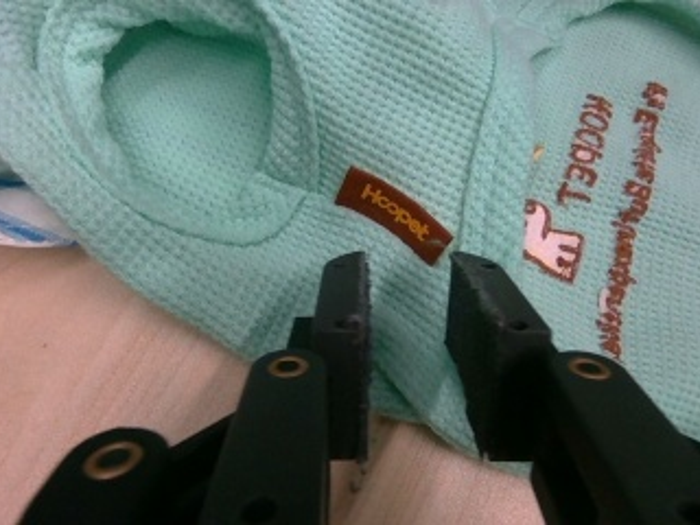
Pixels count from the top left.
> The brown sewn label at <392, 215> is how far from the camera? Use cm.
10.6 cm
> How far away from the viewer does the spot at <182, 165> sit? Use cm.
11.1 cm
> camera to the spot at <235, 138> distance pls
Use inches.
4.6 in
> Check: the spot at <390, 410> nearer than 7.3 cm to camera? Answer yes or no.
no
